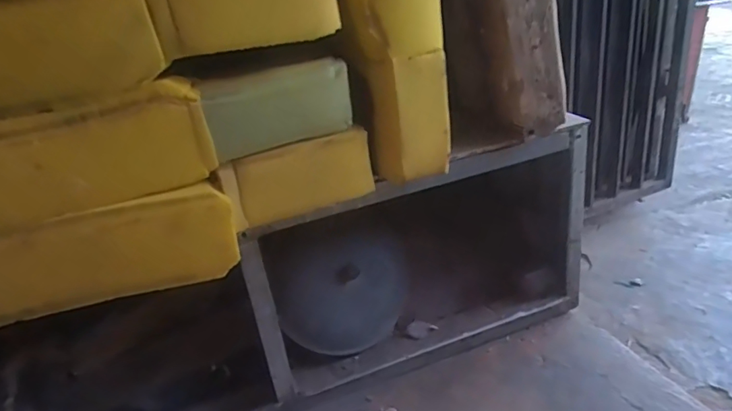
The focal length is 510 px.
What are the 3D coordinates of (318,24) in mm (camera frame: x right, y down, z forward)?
(-56, -214, 603)

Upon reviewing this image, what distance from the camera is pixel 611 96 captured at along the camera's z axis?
1.432 m

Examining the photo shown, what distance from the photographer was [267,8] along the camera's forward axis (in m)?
0.586

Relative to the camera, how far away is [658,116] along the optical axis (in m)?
1.519

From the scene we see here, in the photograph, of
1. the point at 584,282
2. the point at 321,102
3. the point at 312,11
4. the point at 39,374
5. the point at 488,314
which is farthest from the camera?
the point at 584,282

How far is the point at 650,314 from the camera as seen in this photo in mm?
1179

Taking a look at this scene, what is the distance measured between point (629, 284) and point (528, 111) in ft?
2.404

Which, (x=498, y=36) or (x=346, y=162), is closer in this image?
(x=346, y=162)

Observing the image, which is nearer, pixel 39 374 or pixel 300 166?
pixel 300 166

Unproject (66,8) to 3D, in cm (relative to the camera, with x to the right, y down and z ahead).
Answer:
(-30.5, -20.1, 51.9)

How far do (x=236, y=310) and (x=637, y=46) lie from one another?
1.253 metres

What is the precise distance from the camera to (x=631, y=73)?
4.653ft

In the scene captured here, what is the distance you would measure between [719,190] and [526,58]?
1.370 meters

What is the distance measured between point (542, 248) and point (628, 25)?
27.51 inches

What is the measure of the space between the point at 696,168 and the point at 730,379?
1154 mm

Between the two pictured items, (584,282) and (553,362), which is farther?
(584,282)

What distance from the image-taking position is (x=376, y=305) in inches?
37.55

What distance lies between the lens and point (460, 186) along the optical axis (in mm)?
1006

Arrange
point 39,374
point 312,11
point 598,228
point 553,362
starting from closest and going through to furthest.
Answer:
point 312,11 < point 39,374 < point 553,362 < point 598,228

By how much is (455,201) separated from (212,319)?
0.503 meters

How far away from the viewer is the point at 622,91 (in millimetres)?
1434

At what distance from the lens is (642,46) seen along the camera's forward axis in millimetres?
1396

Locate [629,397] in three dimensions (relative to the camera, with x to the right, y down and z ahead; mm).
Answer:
(430, 314, 831)
